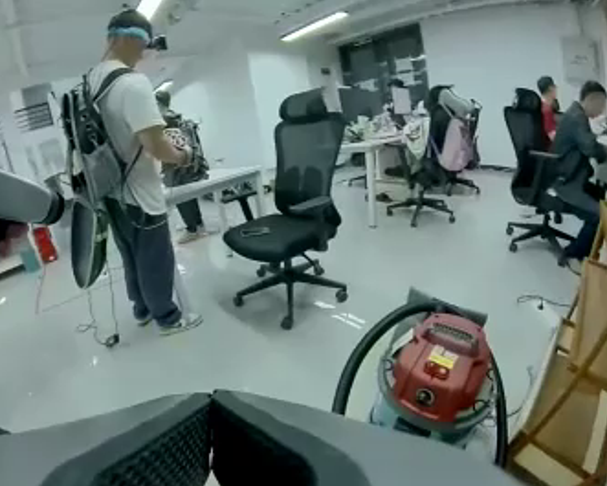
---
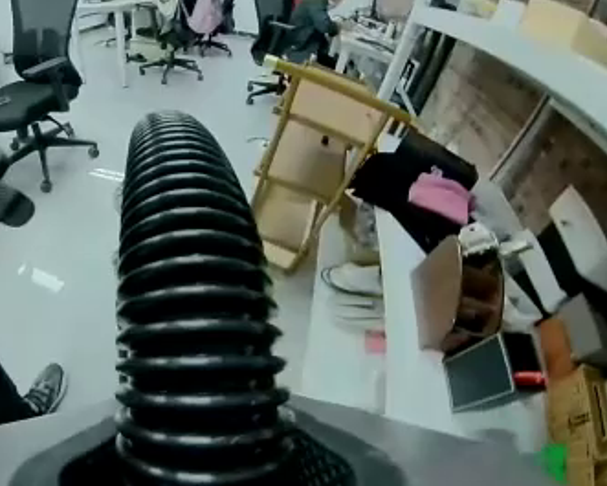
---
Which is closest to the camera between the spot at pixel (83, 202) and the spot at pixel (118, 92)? spot at pixel (83, 202)
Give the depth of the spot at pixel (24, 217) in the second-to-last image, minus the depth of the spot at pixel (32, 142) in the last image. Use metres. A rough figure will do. -0.9
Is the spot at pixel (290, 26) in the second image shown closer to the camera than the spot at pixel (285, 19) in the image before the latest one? Yes.
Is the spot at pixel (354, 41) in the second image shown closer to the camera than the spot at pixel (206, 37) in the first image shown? Yes.
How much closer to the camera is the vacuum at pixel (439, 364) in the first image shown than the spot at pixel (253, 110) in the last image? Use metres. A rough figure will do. 1.6
